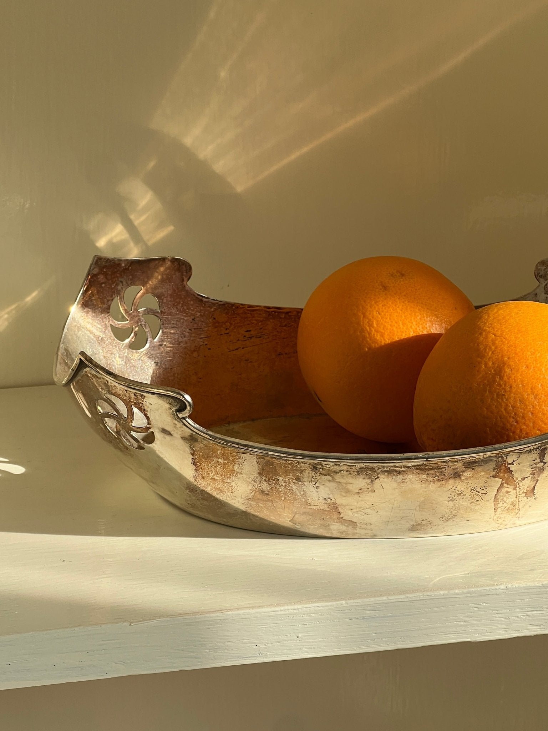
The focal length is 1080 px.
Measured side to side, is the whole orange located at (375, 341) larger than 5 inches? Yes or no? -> No
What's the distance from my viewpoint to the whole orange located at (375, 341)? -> 46.0 centimeters
